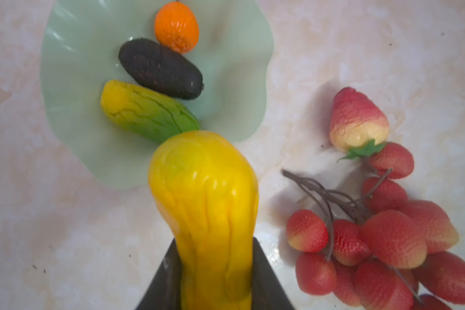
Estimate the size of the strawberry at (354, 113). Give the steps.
Real size ≈ 6.0 cm
Opposite edges: (348, 87), (362, 144)
Size in pixels = √((362 − 348)² + (144 − 87)²) = 59 px
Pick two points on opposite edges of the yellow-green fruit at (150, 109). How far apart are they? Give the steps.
Real size ≈ 4.4 cm
Opposite edges: (140, 135), (158, 92)
Size in pixels = √((158 − 140)² + (135 − 92)²) = 47 px
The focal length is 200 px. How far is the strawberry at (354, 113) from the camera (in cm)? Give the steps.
Distance = focal length × real size ÷ size in pixels = 200 × 6.0 ÷ 59 = 20.3 cm
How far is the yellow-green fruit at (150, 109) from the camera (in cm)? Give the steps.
Distance = focal length × real size ÷ size in pixels = 200 × 4.4 ÷ 47 = 18.7 cm
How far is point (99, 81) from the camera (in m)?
0.23
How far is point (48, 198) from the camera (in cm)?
23.9
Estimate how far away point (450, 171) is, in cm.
22.6
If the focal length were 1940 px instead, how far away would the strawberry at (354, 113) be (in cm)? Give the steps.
Distance = focal length × real size ÷ size in pixels = 1940 × 6.0 ÷ 59 = 197.3 cm
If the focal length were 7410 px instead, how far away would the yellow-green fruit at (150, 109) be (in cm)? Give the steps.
Distance = focal length × real size ÷ size in pixels = 7410 × 4.4 ÷ 47 = 693.7 cm
